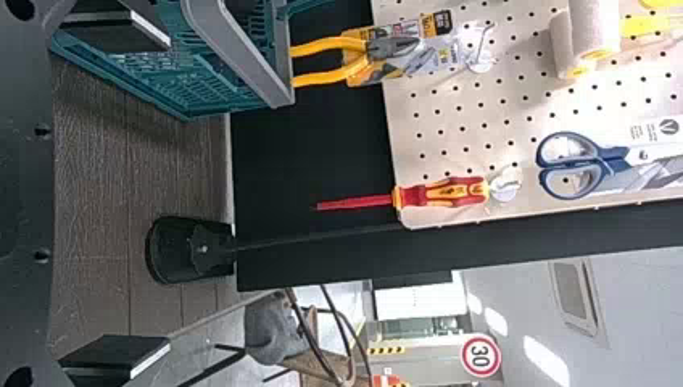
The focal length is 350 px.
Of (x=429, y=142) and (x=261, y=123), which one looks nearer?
(x=429, y=142)

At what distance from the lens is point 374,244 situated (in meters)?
0.504

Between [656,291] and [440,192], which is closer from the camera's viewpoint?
[440,192]

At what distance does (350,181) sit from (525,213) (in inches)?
9.61

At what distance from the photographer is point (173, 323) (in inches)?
15.64

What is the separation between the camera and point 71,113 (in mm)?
301

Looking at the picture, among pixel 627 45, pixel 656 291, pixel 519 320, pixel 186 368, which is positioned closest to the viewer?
pixel 627 45

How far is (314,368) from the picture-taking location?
4.103ft

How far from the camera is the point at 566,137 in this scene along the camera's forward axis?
14.92 inches

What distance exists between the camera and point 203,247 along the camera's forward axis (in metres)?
0.457

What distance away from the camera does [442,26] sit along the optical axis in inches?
15.98

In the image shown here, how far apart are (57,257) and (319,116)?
0.377m

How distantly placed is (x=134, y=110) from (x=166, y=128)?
5.5cm

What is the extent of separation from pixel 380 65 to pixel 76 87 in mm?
305

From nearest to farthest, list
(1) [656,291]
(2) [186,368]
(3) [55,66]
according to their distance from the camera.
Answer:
1. (3) [55,66]
2. (2) [186,368]
3. (1) [656,291]

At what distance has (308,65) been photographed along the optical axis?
1.917 ft

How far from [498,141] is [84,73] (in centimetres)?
46.8

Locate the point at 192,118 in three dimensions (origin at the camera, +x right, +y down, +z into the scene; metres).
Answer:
(-0.206, -0.098, 0.464)

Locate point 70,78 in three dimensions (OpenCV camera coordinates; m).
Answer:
(-0.243, -0.100, 0.305)

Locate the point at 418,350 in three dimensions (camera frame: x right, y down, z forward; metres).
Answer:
(0.907, 2.030, 4.451)

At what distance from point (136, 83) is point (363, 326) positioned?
184.86 inches

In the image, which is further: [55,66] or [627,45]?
[627,45]

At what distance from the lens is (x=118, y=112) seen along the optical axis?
35.5 centimetres
